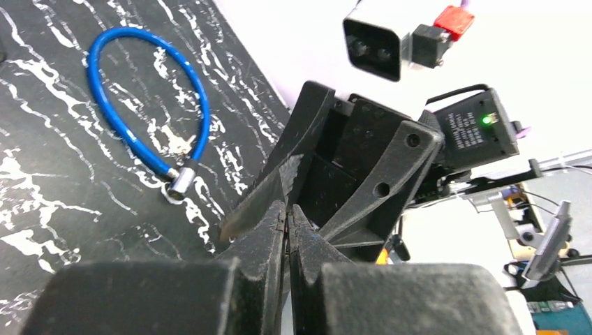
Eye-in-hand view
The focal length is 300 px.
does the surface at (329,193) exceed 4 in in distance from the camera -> Yes
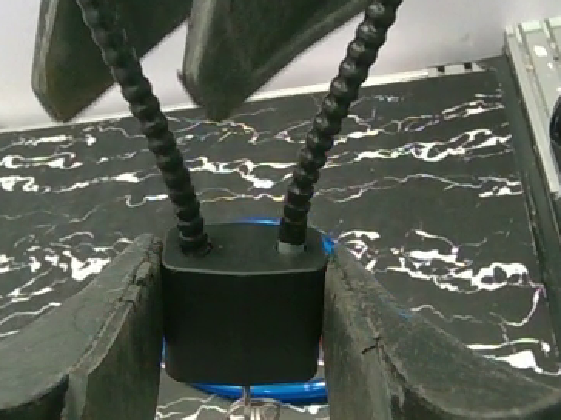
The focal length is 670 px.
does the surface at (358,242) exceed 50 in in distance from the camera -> No
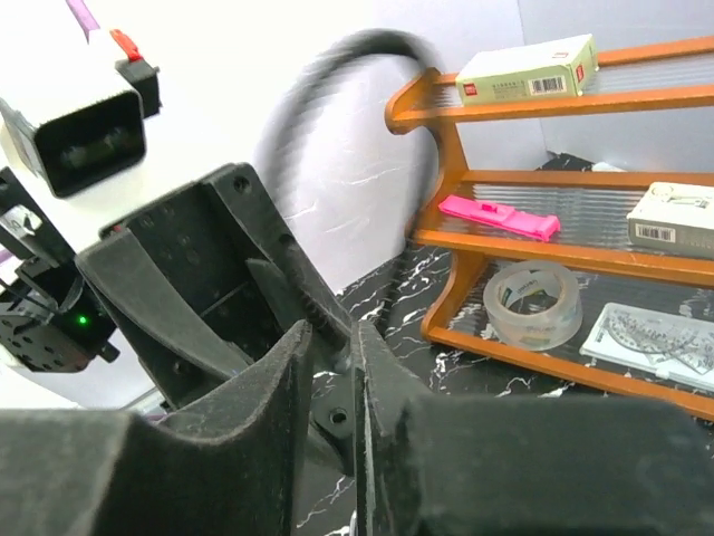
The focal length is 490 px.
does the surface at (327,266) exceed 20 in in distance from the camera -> Yes
